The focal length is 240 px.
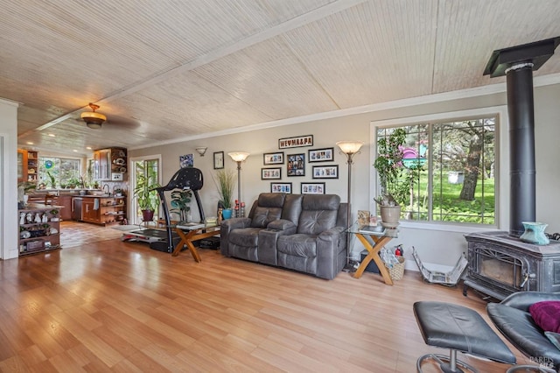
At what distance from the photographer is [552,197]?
273cm

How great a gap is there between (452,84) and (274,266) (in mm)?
3433

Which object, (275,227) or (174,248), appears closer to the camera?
(275,227)

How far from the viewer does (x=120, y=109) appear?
12.9ft

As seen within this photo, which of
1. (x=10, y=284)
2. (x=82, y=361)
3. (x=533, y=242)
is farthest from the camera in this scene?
(x=10, y=284)

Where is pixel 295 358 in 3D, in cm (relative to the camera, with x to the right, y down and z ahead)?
(11, 124, 170)

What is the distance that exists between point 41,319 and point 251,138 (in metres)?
3.96

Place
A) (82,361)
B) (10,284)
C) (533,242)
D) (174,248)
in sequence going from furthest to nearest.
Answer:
(174,248), (10,284), (533,242), (82,361)

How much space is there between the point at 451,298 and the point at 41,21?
15.3 feet

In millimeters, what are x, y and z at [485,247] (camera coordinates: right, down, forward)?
(2171, 643, 2492)

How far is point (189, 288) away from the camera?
2.85 meters

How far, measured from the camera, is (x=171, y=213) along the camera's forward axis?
6262 mm

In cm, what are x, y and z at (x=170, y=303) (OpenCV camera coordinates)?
(-116, 123, 248)

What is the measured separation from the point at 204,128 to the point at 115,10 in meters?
3.46

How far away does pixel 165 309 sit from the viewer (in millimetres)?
2361

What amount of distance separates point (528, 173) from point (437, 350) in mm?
1896

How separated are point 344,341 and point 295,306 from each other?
2.13 feet

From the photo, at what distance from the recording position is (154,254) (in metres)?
4.33

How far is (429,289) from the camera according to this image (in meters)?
2.84

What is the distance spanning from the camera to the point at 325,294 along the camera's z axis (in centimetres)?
270

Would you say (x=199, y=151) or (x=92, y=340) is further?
(x=199, y=151)

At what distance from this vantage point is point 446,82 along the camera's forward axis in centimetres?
291

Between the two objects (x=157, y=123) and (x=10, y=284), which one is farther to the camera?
(x=157, y=123)
